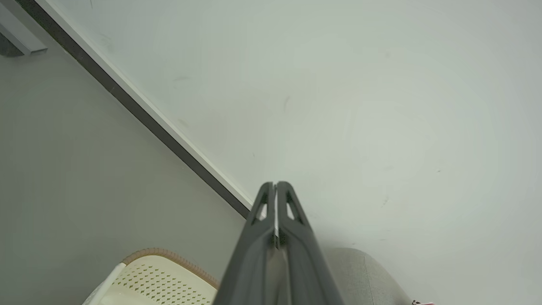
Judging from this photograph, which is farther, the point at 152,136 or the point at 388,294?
the point at 152,136

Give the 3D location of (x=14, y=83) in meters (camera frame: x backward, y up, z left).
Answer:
(-0.474, 0.147, 0.538)

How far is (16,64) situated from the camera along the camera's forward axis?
1.621 ft

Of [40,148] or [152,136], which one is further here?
[152,136]

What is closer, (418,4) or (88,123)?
(418,4)

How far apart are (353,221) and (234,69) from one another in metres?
0.606

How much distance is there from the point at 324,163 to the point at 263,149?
0.184 m

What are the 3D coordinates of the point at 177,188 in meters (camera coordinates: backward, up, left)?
(-0.678, -0.105, 0.274)

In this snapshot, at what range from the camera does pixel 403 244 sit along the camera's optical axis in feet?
2.647

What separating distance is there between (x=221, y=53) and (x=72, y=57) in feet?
1.332

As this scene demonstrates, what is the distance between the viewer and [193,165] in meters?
0.750

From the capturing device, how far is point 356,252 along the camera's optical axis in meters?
0.667

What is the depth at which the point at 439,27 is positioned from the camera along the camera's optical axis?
0.495 meters

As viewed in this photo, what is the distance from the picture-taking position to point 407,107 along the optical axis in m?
0.583

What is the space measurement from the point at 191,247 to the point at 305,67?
54.2 centimetres

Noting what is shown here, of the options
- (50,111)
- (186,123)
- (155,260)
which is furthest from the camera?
(186,123)

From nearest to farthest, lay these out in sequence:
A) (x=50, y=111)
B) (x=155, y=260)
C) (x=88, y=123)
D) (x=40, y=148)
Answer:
1. (x=155, y=260)
2. (x=40, y=148)
3. (x=50, y=111)
4. (x=88, y=123)

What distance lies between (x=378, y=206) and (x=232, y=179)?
18.77 inches

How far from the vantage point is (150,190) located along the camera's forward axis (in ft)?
1.983

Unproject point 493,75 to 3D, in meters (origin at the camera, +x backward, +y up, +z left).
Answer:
(-0.520, 0.172, -0.497)

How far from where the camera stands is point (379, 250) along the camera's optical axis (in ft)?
2.744

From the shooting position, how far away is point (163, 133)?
70.5 centimetres

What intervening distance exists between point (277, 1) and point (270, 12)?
2.5 cm
